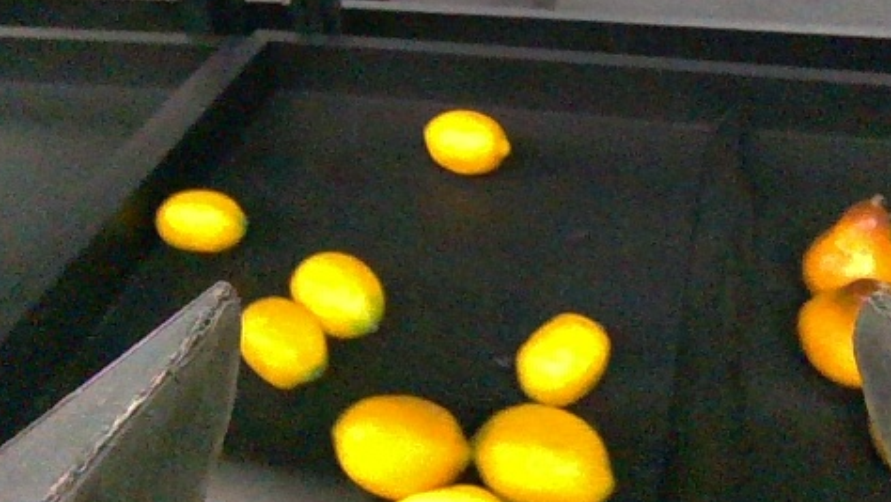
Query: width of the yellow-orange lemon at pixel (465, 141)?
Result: Approximately 4in.
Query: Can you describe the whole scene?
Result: A dark, black-edged bin or display surface holds a loose scatter of yellow lemons, some of them touching. At the right edge there are reddish-orange fruits that look like pears. Two grey gripper fingers poke in from the lower left and the right side.
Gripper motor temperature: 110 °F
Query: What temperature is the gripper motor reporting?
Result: The gripper motor is reporting 110 °F.
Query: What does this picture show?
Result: Several yellow lemons lie scattered on a dark surface, with some orange-red fruit at the right edge and gripper fingers reaching into view.
